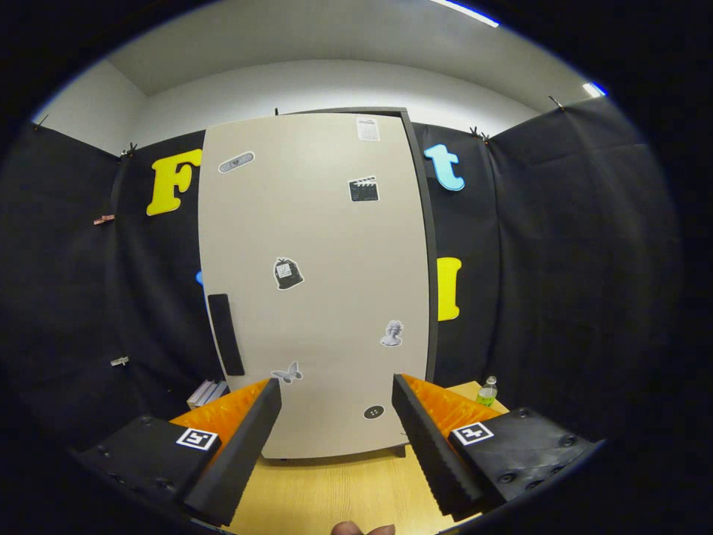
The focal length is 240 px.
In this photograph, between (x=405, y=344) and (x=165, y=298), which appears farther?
(x=165, y=298)

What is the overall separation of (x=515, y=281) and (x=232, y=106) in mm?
1759

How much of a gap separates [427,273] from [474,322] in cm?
100.1

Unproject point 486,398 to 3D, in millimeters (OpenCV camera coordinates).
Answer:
(442, 483, 608)

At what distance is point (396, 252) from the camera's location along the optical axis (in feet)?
1.19

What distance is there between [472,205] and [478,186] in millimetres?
142

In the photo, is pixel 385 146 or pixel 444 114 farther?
pixel 444 114

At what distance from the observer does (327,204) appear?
13.09 inches

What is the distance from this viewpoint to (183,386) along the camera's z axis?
2.315 ft

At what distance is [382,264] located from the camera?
0.36 m

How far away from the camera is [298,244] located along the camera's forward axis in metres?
0.32

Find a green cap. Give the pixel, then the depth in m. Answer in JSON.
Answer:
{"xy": [486, 391], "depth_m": 0.616}

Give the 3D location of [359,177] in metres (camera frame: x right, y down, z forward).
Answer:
(0.006, -0.156, 0.345)

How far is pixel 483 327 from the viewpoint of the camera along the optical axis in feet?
3.90

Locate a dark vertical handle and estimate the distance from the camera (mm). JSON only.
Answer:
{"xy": [225, 334], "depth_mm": 292}

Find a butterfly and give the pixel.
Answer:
(289, 374)

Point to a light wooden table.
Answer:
(336, 490)

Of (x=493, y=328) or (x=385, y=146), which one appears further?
(x=493, y=328)

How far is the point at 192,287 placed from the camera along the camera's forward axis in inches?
27.96

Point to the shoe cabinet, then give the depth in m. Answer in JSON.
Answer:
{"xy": [317, 286], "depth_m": 0.330}

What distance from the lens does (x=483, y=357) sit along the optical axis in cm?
121.0

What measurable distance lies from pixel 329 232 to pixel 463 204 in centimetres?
101.7
